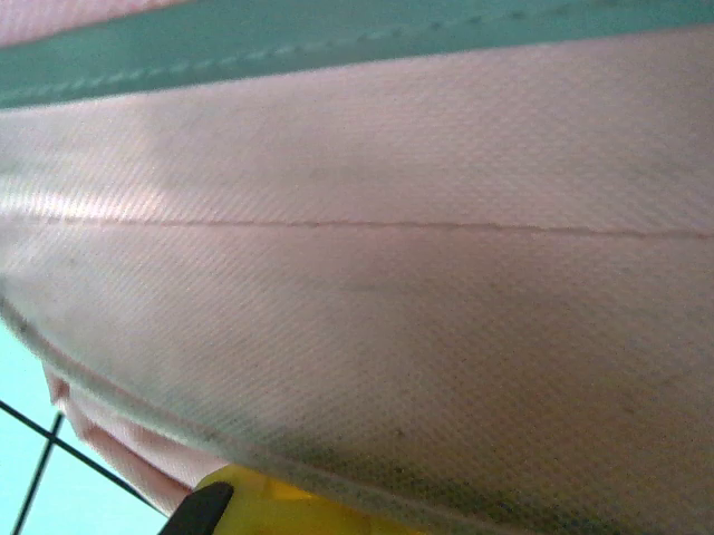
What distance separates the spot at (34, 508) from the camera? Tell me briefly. Approximately 22.0 centimetres.
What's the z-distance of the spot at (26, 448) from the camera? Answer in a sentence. The camera is 21.5 centimetres from the spot at (26, 448).
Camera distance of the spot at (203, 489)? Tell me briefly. Somewhere near 6.3 centimetres.
